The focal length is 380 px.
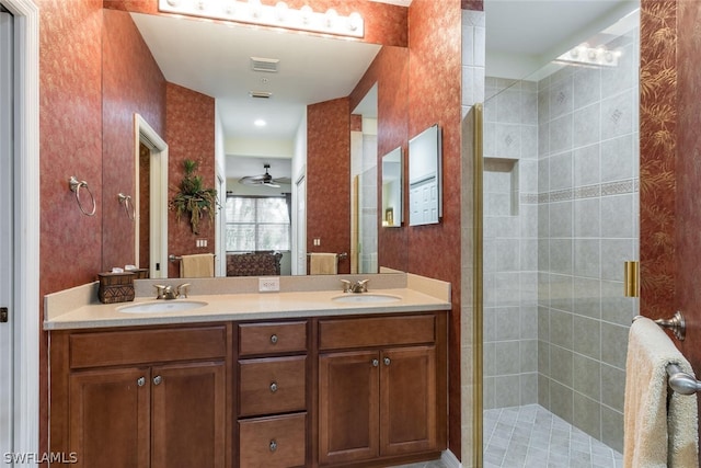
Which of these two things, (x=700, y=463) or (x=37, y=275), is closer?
(x=700, y=463)

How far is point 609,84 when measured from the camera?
1687 millimetres

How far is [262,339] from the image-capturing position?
1.82m

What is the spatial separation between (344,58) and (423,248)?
1368 mm

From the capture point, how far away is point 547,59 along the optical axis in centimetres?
277

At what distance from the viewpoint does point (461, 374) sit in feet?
6.39

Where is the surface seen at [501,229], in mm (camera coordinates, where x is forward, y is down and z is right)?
(2189, -25, 874)

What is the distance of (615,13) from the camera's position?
2.32 metres

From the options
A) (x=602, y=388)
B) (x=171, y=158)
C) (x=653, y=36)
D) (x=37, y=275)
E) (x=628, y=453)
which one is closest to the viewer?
(x=628, y=453)

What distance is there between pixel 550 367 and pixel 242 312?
5.75 feet

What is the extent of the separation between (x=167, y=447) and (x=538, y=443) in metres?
1.99

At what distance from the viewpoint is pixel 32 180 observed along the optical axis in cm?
147

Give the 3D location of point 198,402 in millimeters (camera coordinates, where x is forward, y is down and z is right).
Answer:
(1736, 777, -698)

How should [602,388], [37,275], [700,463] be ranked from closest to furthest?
[700,463] → [37,275] → [602,388]

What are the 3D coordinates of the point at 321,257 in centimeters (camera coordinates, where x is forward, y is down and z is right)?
(250, 15, -19)

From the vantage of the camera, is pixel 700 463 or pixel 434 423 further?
pixel 434 423

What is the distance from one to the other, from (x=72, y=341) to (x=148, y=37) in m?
1.74

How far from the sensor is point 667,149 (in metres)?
1.10

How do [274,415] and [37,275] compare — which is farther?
[274,415]

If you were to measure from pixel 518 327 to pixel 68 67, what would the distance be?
2.74 metres

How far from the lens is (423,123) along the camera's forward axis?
234 centimetres

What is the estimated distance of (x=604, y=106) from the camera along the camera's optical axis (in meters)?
1.72

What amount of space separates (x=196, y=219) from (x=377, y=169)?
1230 millimetres
